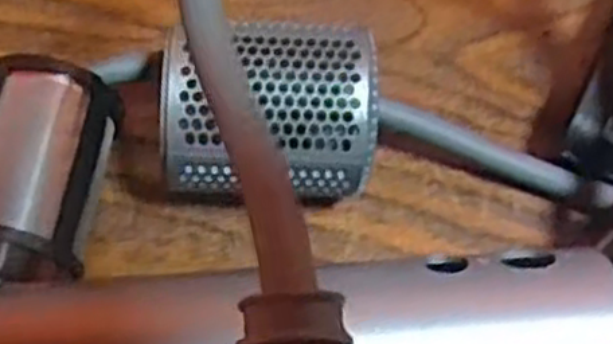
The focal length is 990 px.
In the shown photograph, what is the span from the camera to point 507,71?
0.253 metres

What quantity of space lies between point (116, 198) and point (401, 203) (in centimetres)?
6.7

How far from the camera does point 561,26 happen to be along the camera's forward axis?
259mm

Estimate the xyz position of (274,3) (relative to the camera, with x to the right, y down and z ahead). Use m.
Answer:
(-0.008, -0.044, 0.258)

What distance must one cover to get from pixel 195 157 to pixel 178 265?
0.104ft

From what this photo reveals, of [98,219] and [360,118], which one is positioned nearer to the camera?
[360,118]

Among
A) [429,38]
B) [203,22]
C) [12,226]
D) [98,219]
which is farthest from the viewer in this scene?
[429,38]

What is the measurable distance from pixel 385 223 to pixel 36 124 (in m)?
0.083

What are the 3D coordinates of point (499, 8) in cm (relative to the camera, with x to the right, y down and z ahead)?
(5.0, -4.2, 26.1)

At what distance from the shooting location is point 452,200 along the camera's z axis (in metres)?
0.236

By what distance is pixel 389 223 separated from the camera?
232 mm

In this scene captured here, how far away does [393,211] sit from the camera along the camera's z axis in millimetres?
234

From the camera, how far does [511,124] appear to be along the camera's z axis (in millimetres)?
246

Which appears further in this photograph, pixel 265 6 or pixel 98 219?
pixel 265 6

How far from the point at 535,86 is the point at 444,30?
27 millimetres

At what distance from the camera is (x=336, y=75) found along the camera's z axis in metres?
0.206

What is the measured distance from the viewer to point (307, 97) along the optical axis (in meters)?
0.205

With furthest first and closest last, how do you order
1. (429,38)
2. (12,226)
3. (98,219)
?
(429,38), (98,219), (12,226)

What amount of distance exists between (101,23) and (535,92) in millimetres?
111

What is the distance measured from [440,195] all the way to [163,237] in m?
0.066

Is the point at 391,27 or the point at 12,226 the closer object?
the point at 12,226

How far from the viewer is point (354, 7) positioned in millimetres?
258

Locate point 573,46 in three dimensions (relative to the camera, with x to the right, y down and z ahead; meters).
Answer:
(0.068, -0.032, 0.256)
